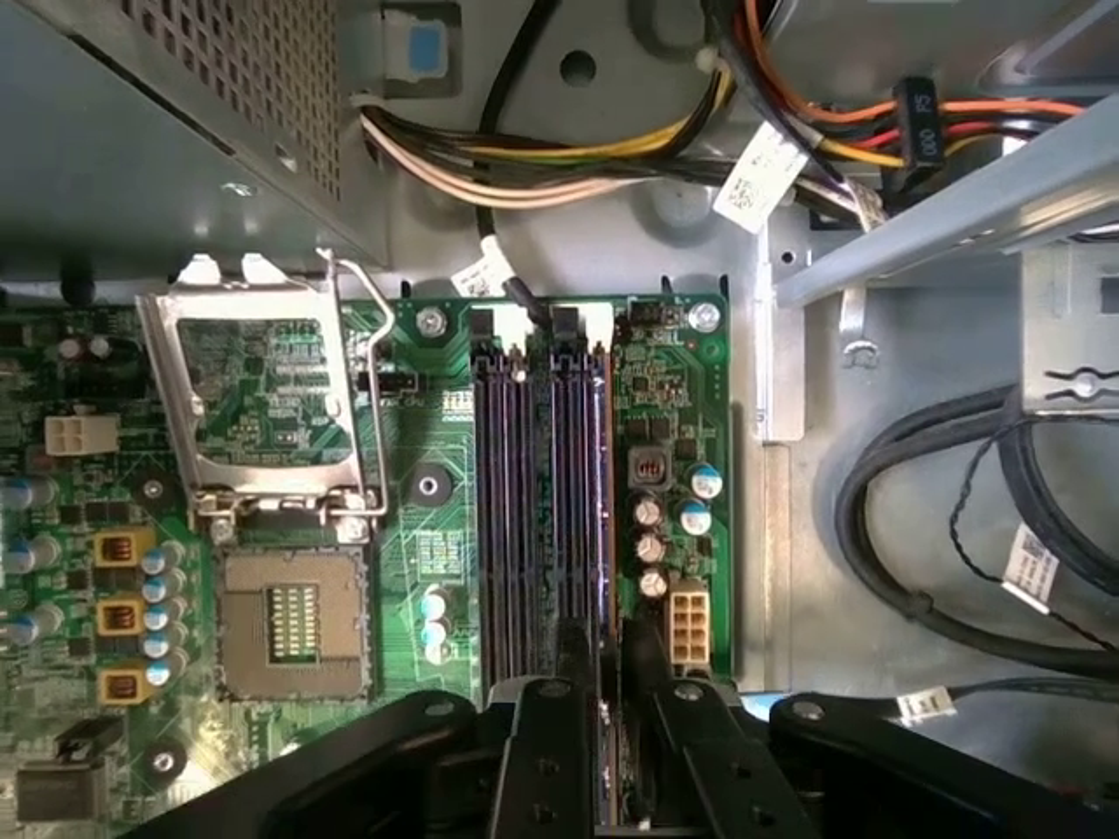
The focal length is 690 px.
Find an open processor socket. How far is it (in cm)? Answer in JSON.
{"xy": [289, 612], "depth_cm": 18.5}
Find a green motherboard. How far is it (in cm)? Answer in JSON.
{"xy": [674, 376], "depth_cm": 18.3}
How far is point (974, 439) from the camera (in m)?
0.182
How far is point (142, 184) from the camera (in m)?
0.112
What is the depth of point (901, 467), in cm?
19.9
